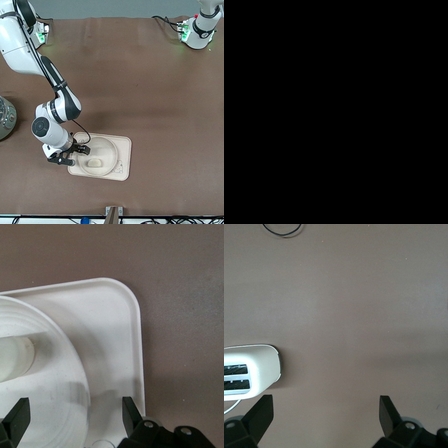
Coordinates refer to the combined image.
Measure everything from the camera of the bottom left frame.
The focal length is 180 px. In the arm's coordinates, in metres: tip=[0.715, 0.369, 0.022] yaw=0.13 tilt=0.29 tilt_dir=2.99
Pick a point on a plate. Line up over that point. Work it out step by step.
Plate: pixel (51, 380)
Where the gripper would land: (82, 395)
Error right in the image ≈ -0.034 m
Error up in the image ≈ 0.013 m
Image right, in the arm's axes = (cos(yaw), sin(yaw)) = (cos(0.13), sin(0.13)) = (0.992, 0.130)
Image up, in the arm's axes = (-sin(yaw), cos(yaw)) = (-0.130, 0.992)
Move = error right × image right + error up × image up = -0.034 × (0.992, 0.130) + 0.013 × (-0.130, 0.992) = (-0.035, 0.008) m
Target = tip + move = (0.715, 0.369) + (-0.035, 0.008) = (0.680, 0.377) m
Length of the move = √((-0.035)² + 0.008²) = 0.036 m
Lined up before moving (within 0.02 m)? 0.036 ≥ 0.02, so no
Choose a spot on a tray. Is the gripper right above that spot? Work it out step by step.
Tray: pixel (113, 324)
Where the gripper would land: (82, 395)
Error right in the image ≈ 0.031 m
Error up in the image ≈ 0.071 m
Image right, in the arm's axes = (cos(yaw), sin(yaw)) = (cos(0.13), sin(0.13)) = (0.992, 0.130)
Image up, in the arm's axes = (-sin(yaw), cos(yaw)) = (-0.130, 0.992)
Move = error right × image right + error up × image up = 0.031 × (0.992, 0.130) + 0.071 × (-0.130, 0.992) = (0.022, 0.074) m
Target = tip + move = (0.715, 0.369) + (0.022, 0.074) = (0.737, 0.443) m
Length of the move = √(0.022² + 0.074²) = 0.077 m
Lined up (within 0.02 m)? 0.077 ≥ 0.02, so no
